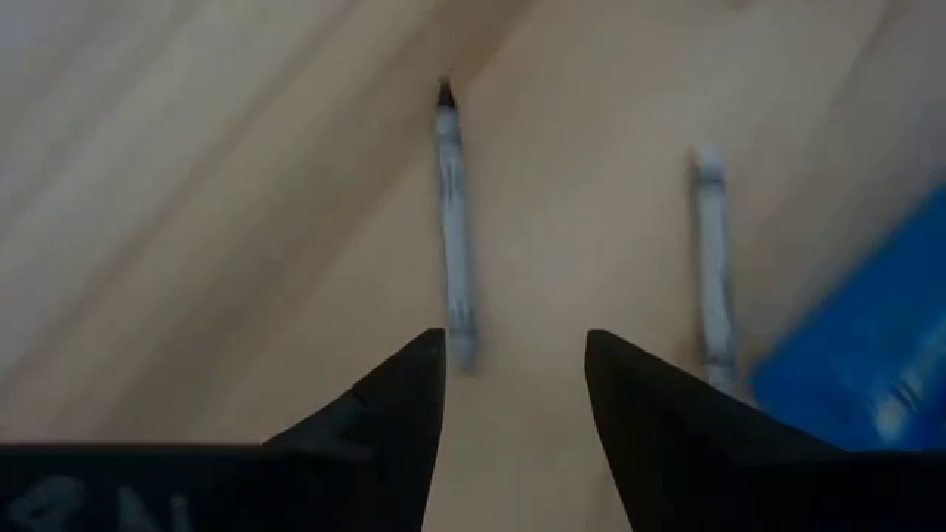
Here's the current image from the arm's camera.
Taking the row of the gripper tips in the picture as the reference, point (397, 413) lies below it.
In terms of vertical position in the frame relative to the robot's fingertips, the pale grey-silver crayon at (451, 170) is further up.
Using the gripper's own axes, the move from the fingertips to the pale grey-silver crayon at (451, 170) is 1.9 cm to the left, 3.2 cm up and 6.3 cm forward.
